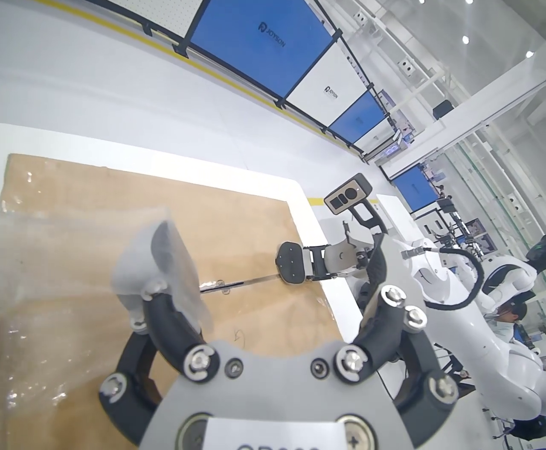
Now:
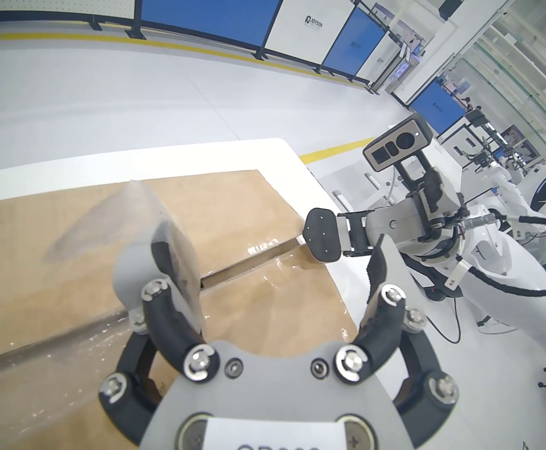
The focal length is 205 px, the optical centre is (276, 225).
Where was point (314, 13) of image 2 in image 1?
[333, 85]
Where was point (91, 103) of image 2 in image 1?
[124, 95]
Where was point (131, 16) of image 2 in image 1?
[182, 35]
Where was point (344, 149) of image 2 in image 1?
hidden
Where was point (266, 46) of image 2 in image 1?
[287, 98]
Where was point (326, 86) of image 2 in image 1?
[328, 145]
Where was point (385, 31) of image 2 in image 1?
[385, 115]
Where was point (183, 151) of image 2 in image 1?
[225, 170]
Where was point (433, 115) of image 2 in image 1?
[410, 194]
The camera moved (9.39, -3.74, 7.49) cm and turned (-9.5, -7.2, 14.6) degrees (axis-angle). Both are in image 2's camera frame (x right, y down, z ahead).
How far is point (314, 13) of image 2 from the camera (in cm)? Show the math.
In image 1: (333, 85)
Lens distortion: too large to triangulate
Depth ~ 234.8 cm
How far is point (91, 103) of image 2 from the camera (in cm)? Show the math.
In image 1: (124, 95)
Lens distortion: too large to triangulate
Depth ~ 109.1 cm
